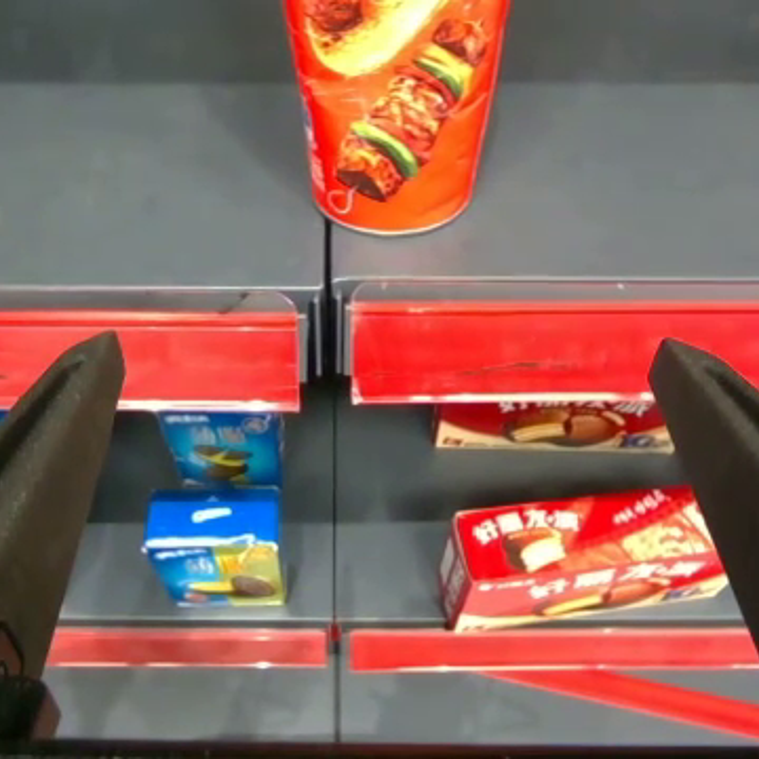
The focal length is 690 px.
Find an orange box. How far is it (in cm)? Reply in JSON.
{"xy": [395, 55], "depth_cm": 20.8}
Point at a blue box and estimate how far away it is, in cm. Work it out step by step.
Position in the image: (211, 530)
Opposite edges: (144, 550), (277, 546)
Size in pixels = √((277 − 144)² + (550 − 546)²) = 133 px
Real size ≈ 8.8 cm
Depth = focal length × real size / size in pixels = 690 × 8.8 / 133 = 45.7 cm
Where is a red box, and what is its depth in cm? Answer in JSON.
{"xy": [549, 559], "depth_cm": 46.3}
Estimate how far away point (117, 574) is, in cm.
53.8
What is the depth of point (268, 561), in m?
0.466
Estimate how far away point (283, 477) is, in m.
0.589
